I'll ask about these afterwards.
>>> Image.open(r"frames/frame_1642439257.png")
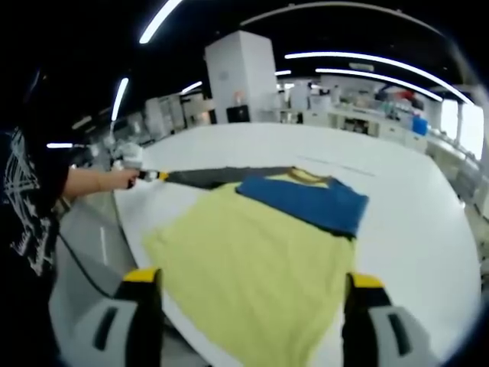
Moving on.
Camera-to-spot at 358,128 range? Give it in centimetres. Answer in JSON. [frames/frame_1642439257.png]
{"value_cm": 364}
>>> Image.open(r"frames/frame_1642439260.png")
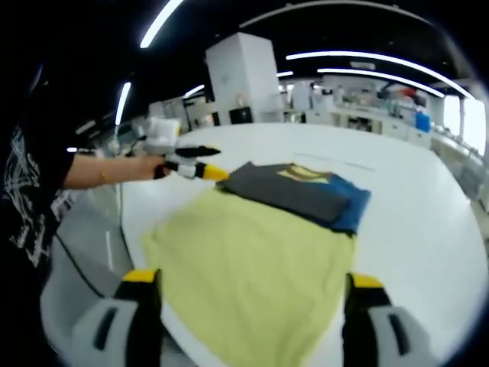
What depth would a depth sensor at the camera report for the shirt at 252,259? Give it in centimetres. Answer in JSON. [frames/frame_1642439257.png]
{"value_cm": 24}
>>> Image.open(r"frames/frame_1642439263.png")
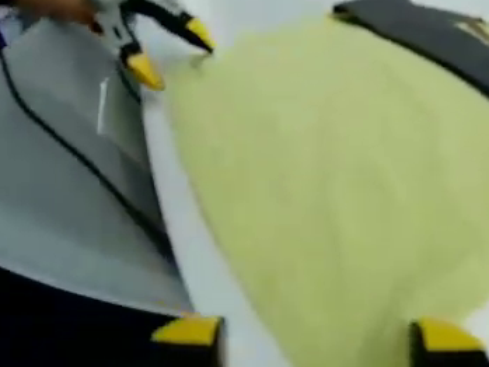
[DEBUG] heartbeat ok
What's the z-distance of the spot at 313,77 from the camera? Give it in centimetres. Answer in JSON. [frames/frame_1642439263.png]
{"value_cm": 25}
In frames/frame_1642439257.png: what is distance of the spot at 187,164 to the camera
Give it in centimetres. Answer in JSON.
{"value_cm": 65}
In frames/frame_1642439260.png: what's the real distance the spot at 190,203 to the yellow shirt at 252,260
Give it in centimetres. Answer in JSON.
{"value_cm": 24}
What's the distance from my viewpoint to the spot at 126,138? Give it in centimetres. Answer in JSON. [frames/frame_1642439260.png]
{"value_cm": 397}
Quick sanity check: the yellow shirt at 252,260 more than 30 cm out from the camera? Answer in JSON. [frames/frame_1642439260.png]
{"value": false}
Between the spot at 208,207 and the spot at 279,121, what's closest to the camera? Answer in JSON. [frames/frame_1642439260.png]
{"value": "spot at 208,207"}
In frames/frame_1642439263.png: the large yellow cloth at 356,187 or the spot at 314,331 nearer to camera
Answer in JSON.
{"value": "spot at 314,331"}
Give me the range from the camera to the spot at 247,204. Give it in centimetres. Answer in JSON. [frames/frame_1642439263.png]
{"value_cm": 18}
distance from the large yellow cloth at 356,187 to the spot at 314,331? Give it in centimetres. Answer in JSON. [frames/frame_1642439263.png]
{"value_cm": 9}
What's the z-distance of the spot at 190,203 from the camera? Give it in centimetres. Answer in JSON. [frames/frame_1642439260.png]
{"value_cm": 38}
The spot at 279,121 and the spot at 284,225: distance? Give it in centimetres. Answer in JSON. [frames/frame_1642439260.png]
{"value_cm": 318}
